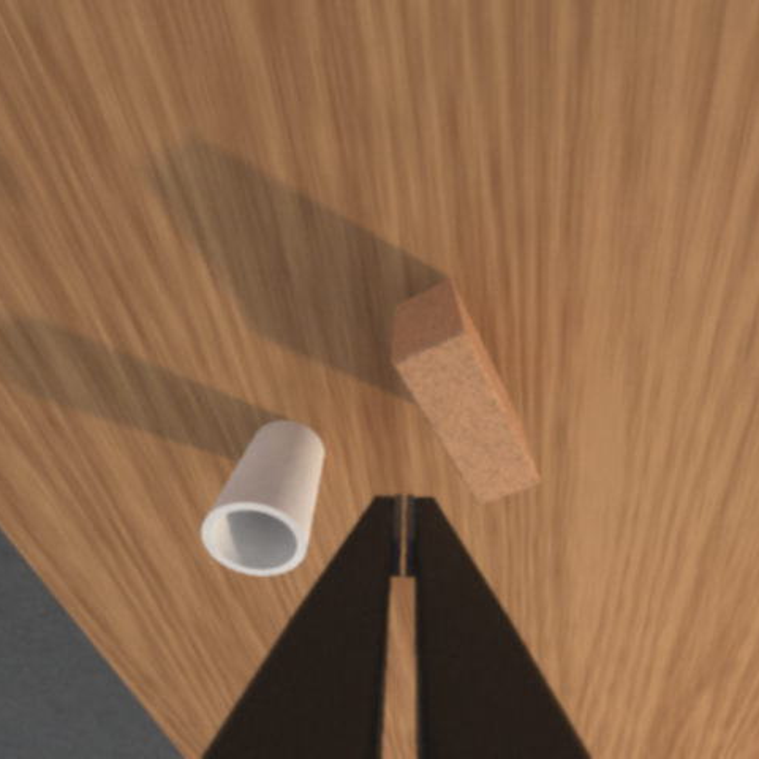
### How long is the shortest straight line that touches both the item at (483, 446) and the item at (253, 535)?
5.1 cm

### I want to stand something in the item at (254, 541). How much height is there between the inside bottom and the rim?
4.1 cm

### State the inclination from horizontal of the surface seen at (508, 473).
0°

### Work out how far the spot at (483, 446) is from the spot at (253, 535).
9.0 cm

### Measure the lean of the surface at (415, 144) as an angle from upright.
90°

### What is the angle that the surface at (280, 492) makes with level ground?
87°

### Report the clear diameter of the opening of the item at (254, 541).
2.7 cm

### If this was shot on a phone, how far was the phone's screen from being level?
30°

